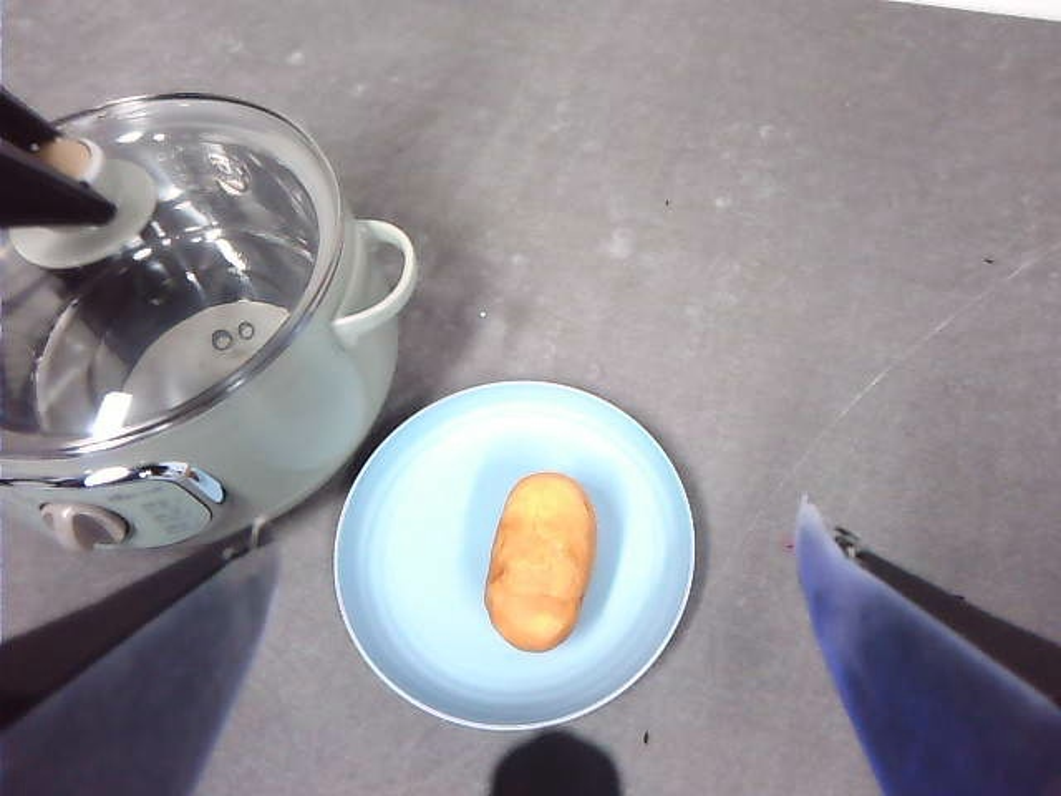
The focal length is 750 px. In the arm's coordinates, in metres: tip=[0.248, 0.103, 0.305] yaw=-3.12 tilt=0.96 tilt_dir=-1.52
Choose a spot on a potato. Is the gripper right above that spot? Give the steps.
Potato: pixel (542, 554)
Going straight down, the gripper lands at: (561, 773)
Offset right in the picture ≈ -0.008 m
Offset up in the picture ≈ 0.091 m
Picture right, in the arm's axes = (cos(yaw), sin(yaw)) = (cos(-3.12), sin(-3.12)) = (-1.000, -0.022)
Picture up, in the arm's axes = (-sin(yaw), cos(yaw)) = (0.022, -1.000)
Move = offset right × picture right + offset up × picture up = -0.008 × (-1.000, -0.022) + 0.091 × (0.022, -1.000) = (0.010, -0.091) m
Target = tip + move = (0.248, 0.103) + (0.010, -0.091) = (0.258, 0.012) m
Length of the move = √(0.010² + (-0.091)²) = 0.092 m
Lined up (within 0.02 m)? 0.092 ≥ 0.02, so no
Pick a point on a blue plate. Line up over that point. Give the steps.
Blue plate: pixel (418, 523)
Going straight down, the gripper lands at: (561, 773)
Offset right in the picture ≈ -0.083 m
Offset up in the picture ≈ 0.132 m
Picture right, in the arm's axes = (cos(yaw), sin(yaw)) = (cos(-3.12), sin(-3.12)) = (-1.000, -0.022)
Picture up, in the arm's axes = (-sin(yaw), cos(yaw)) = (0.022, -1.000)
Move = offset right × picture right + offset up × picture up = -0.083 × (-1.000, -0.022) + 0.132 × (0.022, -1.000) = (0.086, -0.130) m
Target = tip + move = (0.248, 0.103) + (0.086, -0.130) = (0.334, -0.027) m
Length of the move = √(0.086² + (-0.130)²) = 0.156 m
Lined up before the move (within 0.02 m)? 0.156 ≥ 0.02, so no
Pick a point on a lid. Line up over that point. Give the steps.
Lid: pixel (141, 315)
Going straight down, the gripper lands at: (561, 773)
Offset right in the picture ≈ -0.268 m
Offset up in the picture ≈ 0.260 m
Picture right, in the arm's axes = (cos(yaw), sin(yaw)) = (cos(-3.12), sin(-3.12)) = (-1.000, -0.022)
Picture up, in the arm's axes = (-sin(yaw), cos(yaw)) = (0.022, -1.000)
Move = offset right × picture right + offset up × picture up = -0.268 × (-1.000, -0.022) + 0.260 × (0.022, -1.000) = (0.274, -0.254) m
Target = tip + move = (0.248, 0.103) + (0.274, -0.254) = (0.522, -0.151) m
Length of the move = √(0.274² + (-0.254)²) = 0.374 m
Lined up before the move (within 0.02 m)? 0.374 ≥ 0.02, so no
